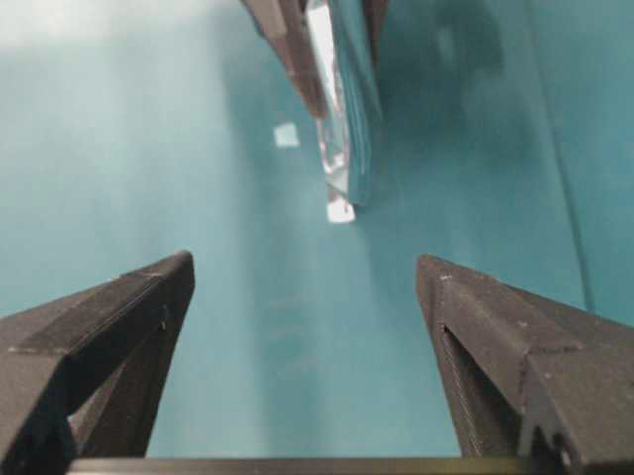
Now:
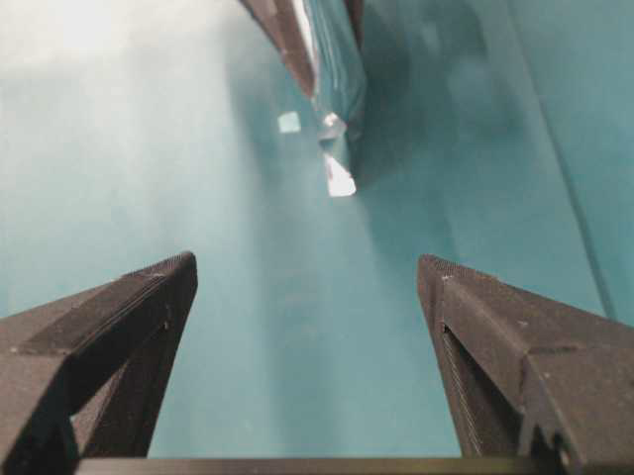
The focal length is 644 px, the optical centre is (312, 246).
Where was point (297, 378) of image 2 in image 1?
[288, 408]
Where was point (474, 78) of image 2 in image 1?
[486, 95]
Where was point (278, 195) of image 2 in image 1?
[273, 213]
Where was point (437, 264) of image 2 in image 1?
on the gripper
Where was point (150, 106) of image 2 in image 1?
[135, 104]
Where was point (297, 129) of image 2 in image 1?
[296, 143]
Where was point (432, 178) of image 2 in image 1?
[435, 204]
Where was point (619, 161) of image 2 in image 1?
[628, 198]
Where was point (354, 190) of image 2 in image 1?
[353, 216]
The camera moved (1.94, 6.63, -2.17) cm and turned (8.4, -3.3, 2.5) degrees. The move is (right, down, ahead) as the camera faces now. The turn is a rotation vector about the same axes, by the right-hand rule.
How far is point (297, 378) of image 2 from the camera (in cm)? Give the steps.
In image 1: (288, 408)
Lens distortion: small
Without the rotation = (288, 408) rotated by (-8.4, 3.3, -2.5) degrees = (334, 513)
Disparity in y = 513 - 378 = 135 px
Pixels from centre = 513 - 246 = 267 px
Depth = (focal length * move down - pixels from centre * move ahead) / disparity = (644 * 6.63 - 267 * (-2.17)) / 135 = (4269.72 - (-579.39)) / 135 = 4849.11 / 135 = 35.9 cm
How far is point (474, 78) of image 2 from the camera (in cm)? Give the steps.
In image 1: (486, 95)
Lens distortion: small
Without the rotation = (486, 95) rotated by (-8.4, 3.3, -2.5) degrees = (517, 182)
Disparity in y = 182 - 78 = 104 px
Pixels from centre = 182 - 246 = -64 px
Depth = (focal length * move down - pixels from centre * move ahead) / disparity = (644 * 6.63 - (-64) * (-2.17)) / 104 = (4269.72 - 138.88) / 104 = 4130.84 / 104 = 39.7 cm
